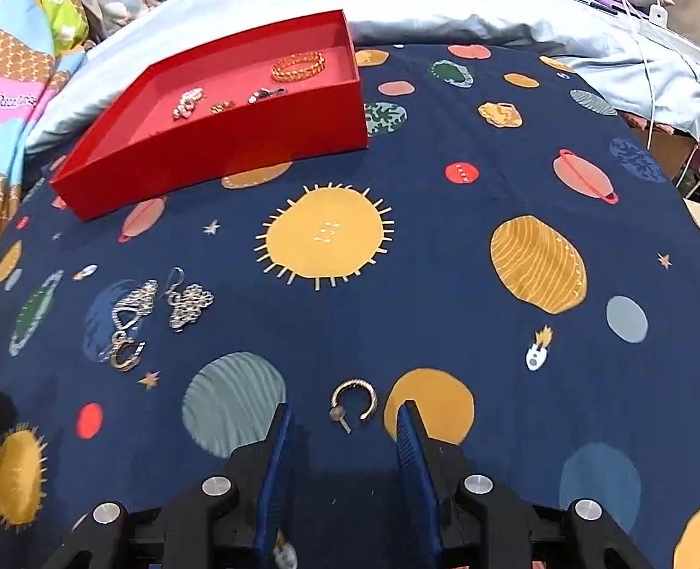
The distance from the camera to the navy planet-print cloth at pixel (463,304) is one hundred fifty-seven millimetres.
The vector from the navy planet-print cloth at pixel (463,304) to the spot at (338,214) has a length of eighty-three millimetres.
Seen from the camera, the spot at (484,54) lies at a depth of three hundred twenty-eight millimetres.
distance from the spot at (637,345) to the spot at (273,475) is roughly one hundred sixty millimetres
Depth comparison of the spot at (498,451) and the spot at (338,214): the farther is the spot at (338,214).
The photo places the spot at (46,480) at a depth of one hundred thirty-one millimetres.
